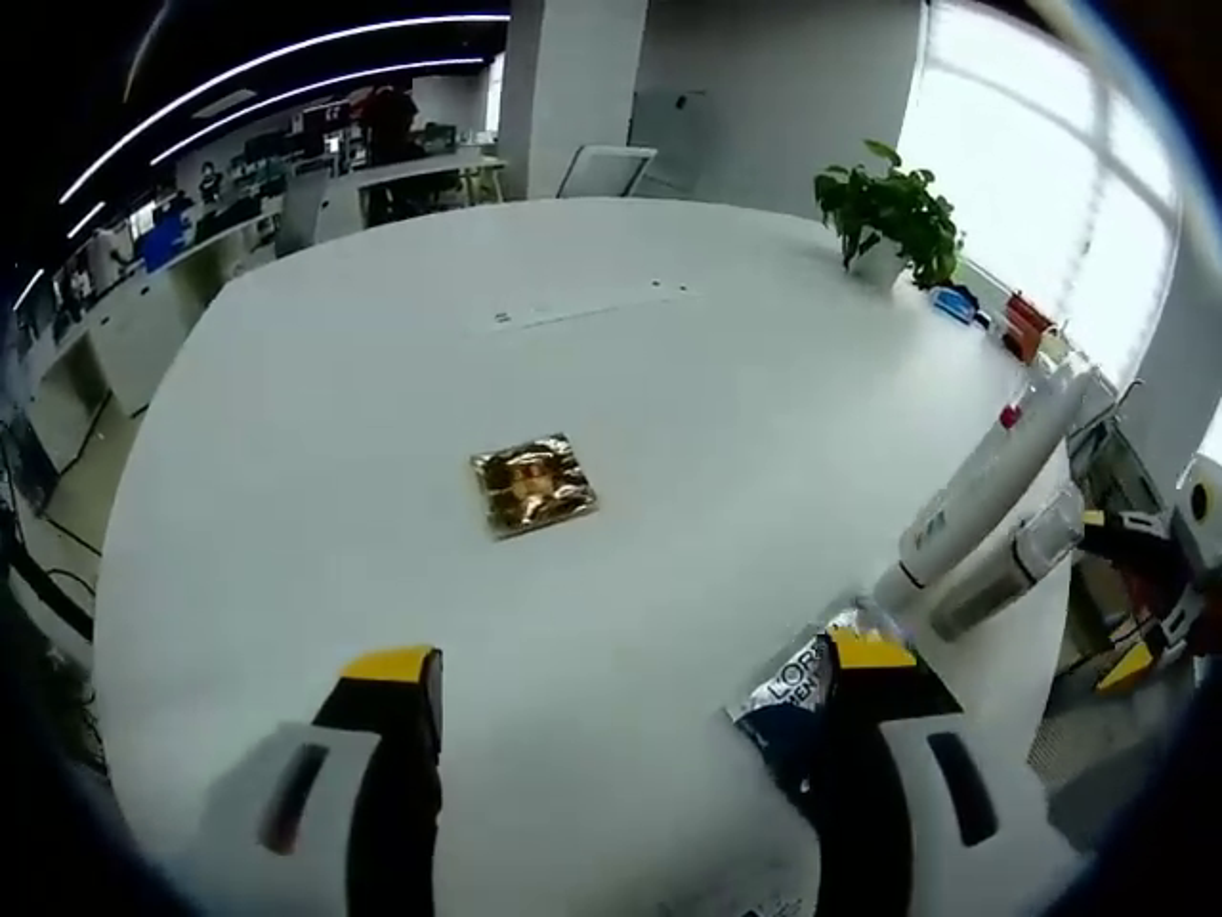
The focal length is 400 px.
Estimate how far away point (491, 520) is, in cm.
21.7
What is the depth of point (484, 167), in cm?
172.3
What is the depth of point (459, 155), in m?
2.06
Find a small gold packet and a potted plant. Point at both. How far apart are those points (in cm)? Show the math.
Small gold packet: at (537, 486), depth ≈ 23.8 cm
Potted plant: at (892, 224), depth ≈ 57.4 cm
Gap across the image ≈ 77.6 cm
Depth gap = 57.4 - 23.8 = 33.6 cm
Total distance = sqrt(gap across the image^2 + depth gap^2) = sqrt(77.6^2 + 33.6^2) = 84.6 cm
